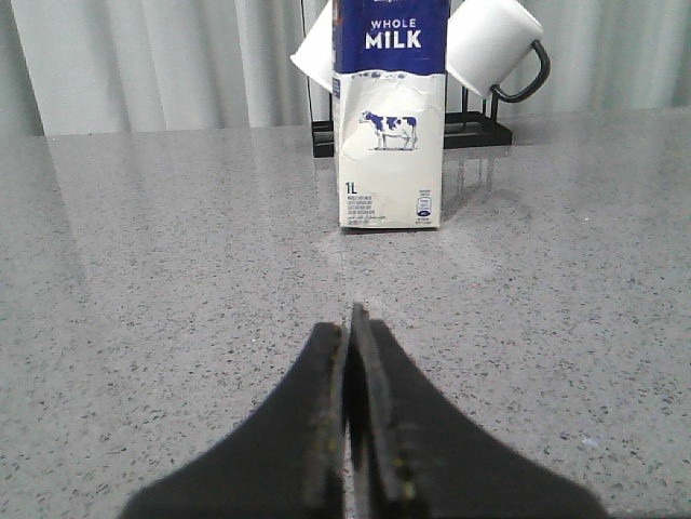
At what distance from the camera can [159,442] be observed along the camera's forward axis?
21.3 cm

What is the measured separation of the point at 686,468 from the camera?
18.8 centimetres

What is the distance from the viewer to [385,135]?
35.7cm

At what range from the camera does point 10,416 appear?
0.231m

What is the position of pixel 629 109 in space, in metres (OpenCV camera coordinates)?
(0.397, -0.176, 0.748)

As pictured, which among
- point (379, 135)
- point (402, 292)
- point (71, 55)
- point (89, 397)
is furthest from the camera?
point (71, 55)

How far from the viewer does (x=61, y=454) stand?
20.9cm

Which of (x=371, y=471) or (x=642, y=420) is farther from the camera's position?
(x=642, y=420)

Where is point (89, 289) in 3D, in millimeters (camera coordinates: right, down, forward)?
(-162, 34, 336)

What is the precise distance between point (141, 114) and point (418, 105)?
1.788 ft

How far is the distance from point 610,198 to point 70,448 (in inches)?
16.19

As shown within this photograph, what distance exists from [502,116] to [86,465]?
0.687 meters

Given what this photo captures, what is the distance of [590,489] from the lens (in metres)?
0.182

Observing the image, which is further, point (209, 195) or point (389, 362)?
point (209, 195)

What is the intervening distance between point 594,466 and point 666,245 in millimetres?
213

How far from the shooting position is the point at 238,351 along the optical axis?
0.266 m

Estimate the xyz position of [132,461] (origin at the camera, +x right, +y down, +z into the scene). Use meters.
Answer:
(-0.082, 0.086, 0.204)

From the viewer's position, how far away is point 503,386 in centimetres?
23.2

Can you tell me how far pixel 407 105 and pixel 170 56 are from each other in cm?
49.6

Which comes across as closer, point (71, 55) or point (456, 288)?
point (456, 288)

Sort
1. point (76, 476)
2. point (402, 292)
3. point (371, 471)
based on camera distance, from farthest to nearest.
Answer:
point (402, 292) → point (76, 476) → point (371, 471)

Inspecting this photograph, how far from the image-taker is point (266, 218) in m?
0.432

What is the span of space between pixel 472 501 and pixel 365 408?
35 mm
